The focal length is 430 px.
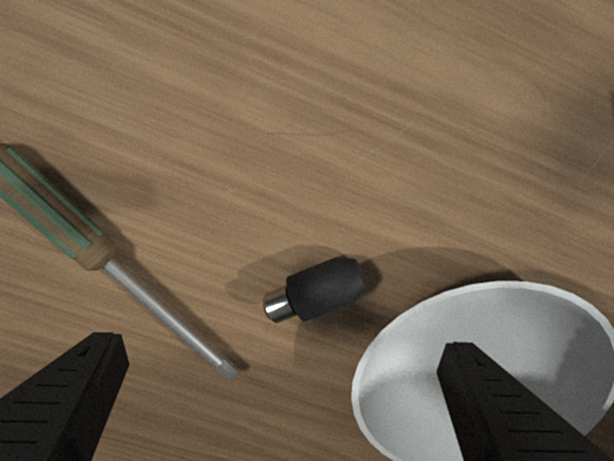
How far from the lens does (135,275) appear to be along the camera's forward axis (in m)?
0.193

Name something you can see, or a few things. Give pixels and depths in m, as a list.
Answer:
- bowl [509, 331]: 0.199 m
- screwdriver [87, 243]: 0.170 m
- plug [316, 290]: 0.173 m

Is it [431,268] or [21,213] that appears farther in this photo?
[431,268]

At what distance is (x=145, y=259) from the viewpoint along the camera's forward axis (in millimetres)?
190

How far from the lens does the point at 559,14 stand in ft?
0.477

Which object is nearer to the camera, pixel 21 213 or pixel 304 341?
pixel 21 213

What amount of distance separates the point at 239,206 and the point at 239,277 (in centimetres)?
3.5

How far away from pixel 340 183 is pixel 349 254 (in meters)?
0.033

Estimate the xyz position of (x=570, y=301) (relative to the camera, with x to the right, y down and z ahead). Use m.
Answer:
(0.103, 0.028, 0.170)

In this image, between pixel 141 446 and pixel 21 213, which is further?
pixel 141 446

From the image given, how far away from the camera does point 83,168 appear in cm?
17.2

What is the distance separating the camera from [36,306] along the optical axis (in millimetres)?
202

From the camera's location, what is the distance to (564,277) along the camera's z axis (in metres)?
0.191

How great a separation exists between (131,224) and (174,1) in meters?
0.088

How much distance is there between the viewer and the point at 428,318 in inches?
7.69

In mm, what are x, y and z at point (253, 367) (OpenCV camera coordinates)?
(-27, 68, 216)

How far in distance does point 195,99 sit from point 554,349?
0.627 ft

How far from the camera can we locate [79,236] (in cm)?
16.8
